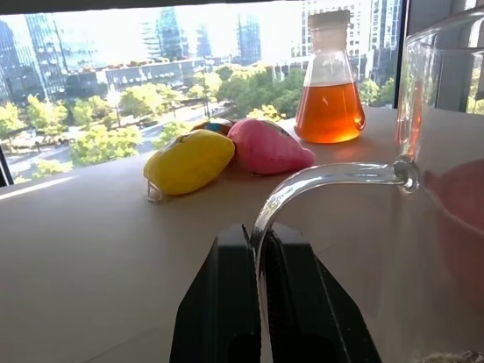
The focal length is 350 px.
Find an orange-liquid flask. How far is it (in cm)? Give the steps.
Location: (330, 116)
Edges: (314, 15), (332, 142)
Apparent size = √((332 − 314)² + (142 − 15)²) = 128 px
Actual size ≈ 17.3 cm
Distance = focal length × actual size / apparent size = 350 × 17.3 / 128 = 47.3 cm
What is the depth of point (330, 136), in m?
0.491
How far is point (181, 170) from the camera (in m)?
0.356
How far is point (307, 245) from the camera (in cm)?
7.9
